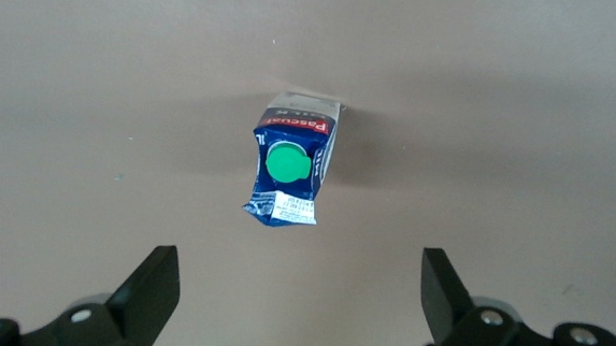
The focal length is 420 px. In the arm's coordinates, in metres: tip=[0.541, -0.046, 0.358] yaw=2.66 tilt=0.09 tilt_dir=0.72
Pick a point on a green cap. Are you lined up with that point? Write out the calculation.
Green cap: pixel (287, 163)
Spot straight below the gripper: (320, 153)
Offset right in the picture ≈ -0.026 m
Offset up in the picture ≈ -0.006 m
Picture right, in the arm's axes = (cos(yaw), sin(yaw)) = (cos(2.66), sin(2.66)) = (-0.886, 0.463)
Picture up, in the arm's axes = (-sin(yaw), cos(yaw)) = (-0.463, -0.886)
Move = offset right × picture right + offset up × picture up = -0.026 × (-0.886, 0.463) + (-0.006) × (-0.463, -0.886) = (0.026, -0.007) m
New position = tip + move = (0.541, -0.046) + (0.026, -0.007) = (0.567, -0.053) m
Length of the move = √(0.026² + (-0.007)²) = 0.027 m
Lined up (within 0.02 m)? 0.027 ≥ 0.02, so no
